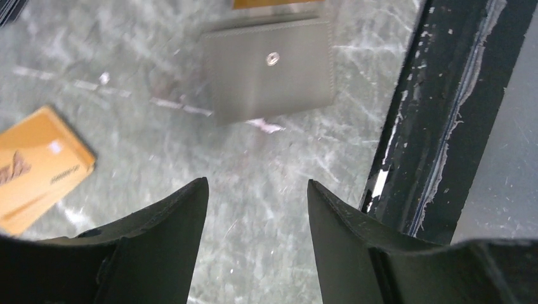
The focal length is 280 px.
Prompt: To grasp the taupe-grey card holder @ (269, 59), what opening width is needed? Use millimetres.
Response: 102 millimetres

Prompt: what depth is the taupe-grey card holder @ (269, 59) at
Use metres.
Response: 0.216 metres

